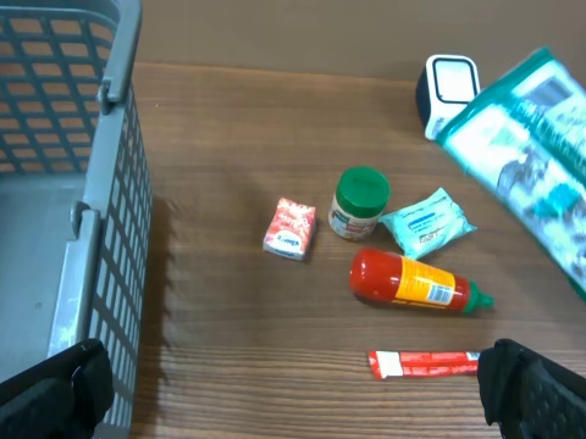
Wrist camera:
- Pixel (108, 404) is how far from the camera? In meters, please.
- Pixel (108, 404) sits about 0.097 m away.
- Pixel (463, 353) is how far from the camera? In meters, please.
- Pixel (463, 353) sits about 0.471 m away.
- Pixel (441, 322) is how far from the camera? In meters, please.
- Pixel (441, 322) sits about 0.493 m away.
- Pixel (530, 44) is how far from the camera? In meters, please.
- Pixel (530, 44) sits about 0.686 m away.
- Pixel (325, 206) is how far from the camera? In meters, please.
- Pixel (325, 206) sits about 0.573 m away.
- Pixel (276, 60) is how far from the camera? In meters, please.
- Pixel (276, 60) sits about 0.715 m away.
